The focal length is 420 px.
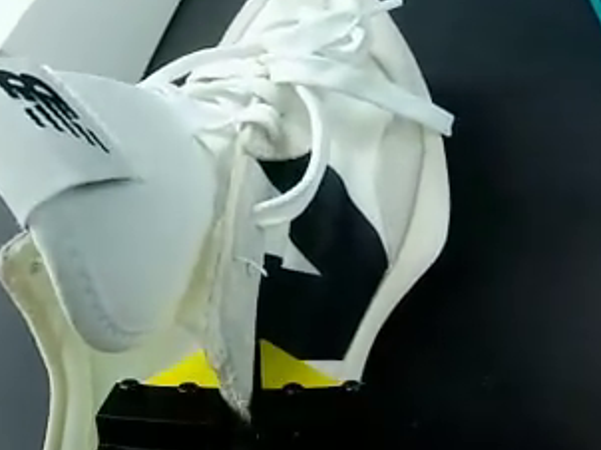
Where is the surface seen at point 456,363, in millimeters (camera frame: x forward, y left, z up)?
(180, -74, -65)

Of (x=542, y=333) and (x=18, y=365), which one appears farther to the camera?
(x=18, y=365)

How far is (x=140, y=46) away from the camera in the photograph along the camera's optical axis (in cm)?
37.0

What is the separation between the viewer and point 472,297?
190 millimetres

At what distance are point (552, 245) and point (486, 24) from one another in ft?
0.530

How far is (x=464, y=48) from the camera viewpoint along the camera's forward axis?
25.0cm

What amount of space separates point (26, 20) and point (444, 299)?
34.4 centimetres

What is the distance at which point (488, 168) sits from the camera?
21.3cm

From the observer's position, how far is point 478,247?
19.8 centimetres

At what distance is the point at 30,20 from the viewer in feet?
0.826

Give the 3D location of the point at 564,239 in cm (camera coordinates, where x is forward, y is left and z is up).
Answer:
(18.1, -13.3, -1.0)

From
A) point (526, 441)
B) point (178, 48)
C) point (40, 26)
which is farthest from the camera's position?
point (178, 48)

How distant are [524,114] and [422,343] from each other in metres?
0.140

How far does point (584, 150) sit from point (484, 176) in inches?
2.49

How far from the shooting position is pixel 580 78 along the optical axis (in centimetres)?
20.7

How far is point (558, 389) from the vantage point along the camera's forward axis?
6.13 inches

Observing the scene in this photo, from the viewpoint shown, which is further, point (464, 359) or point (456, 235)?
point (456, 235)
